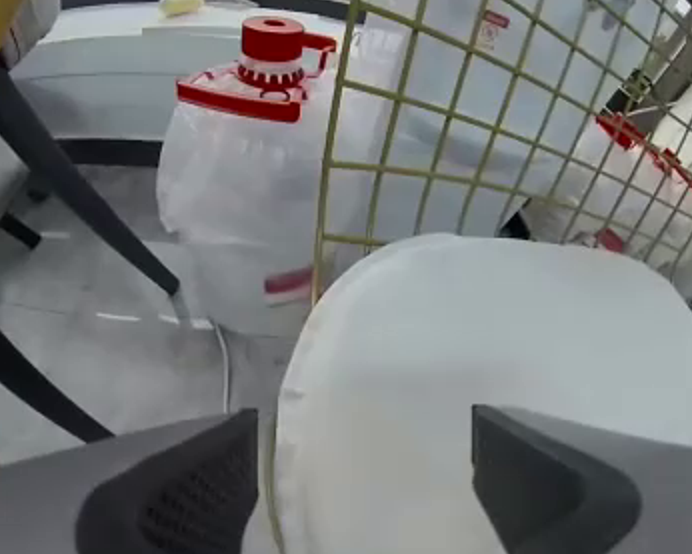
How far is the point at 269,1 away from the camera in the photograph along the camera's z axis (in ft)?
2.05

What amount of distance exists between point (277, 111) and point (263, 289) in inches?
10.47

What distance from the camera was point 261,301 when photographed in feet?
1.48

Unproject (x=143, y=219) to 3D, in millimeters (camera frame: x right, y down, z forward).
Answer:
(-501, -137, 665)

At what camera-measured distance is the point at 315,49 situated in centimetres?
32.6

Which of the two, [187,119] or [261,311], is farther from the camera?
[261,311]

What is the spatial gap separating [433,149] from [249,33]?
0.24 meters

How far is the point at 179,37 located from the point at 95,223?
0.46m

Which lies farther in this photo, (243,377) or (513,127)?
(243,377)

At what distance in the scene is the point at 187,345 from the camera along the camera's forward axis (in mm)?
538

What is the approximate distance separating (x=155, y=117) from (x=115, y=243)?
18.05 inches

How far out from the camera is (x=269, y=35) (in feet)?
0.71

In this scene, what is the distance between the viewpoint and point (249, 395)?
1.671 ft

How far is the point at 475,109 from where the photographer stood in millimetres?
299

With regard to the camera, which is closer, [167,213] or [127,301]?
[167,213]

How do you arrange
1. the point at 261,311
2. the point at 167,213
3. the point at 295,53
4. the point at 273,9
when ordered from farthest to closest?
the point at 273,9
the point at 261,311
the point at 167,213
the point at 295,53

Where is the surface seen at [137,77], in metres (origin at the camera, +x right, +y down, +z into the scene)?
(-0.480, -0.443, 0.531)

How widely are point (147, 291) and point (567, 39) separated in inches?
28.91

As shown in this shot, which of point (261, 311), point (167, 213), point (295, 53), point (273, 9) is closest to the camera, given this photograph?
point (295, 53)

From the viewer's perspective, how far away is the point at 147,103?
591 millimetres

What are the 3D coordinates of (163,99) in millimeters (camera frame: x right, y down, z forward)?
(-436, -411, 588)

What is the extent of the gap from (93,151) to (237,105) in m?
0.84

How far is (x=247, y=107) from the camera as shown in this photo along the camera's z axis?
20.3 centimetres
